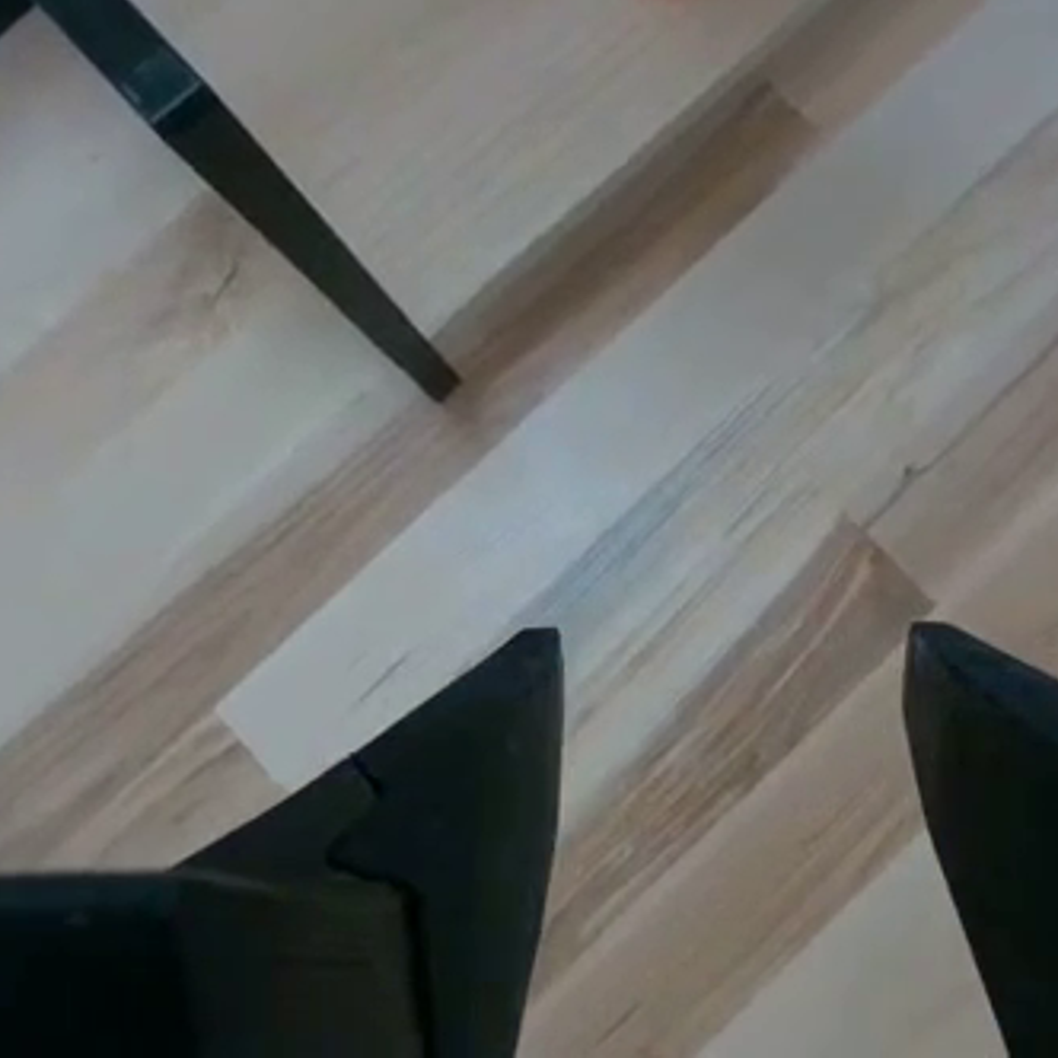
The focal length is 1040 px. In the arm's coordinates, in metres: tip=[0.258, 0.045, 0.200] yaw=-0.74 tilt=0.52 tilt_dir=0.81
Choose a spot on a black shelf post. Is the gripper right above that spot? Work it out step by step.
Black shelf post: at (246, 183)
Where the gripper would land: (665, 677)
Gap right in the image ≈ -0.081 m
Gap up in the image ≈ 0.089 m
Image right, in the arm's axes = (cos(yaw), sin(yaw)) = (cos(-0.74), sin(-0.74)) = (0.738, -0.674)
Image up, in the arm's axes = (-sin(yaw), cos(yaw)) = (0.674, 0.738)
Move = gap right * image right + gap up * image up = -0.081 * (0.738, -0.674) + 0.089 * (0.674, 0.738) = (0.000, 0.120) m
Target = tip + move = (0.258, 0.045) + (0.000, 0.120) = (0.258, 0.165) m
Length of the move = sqrt(0.000^2 + 0.120^2) = 0.120 m
Lined up (within 0.02 m)? 0.120 >= 0.02, so no
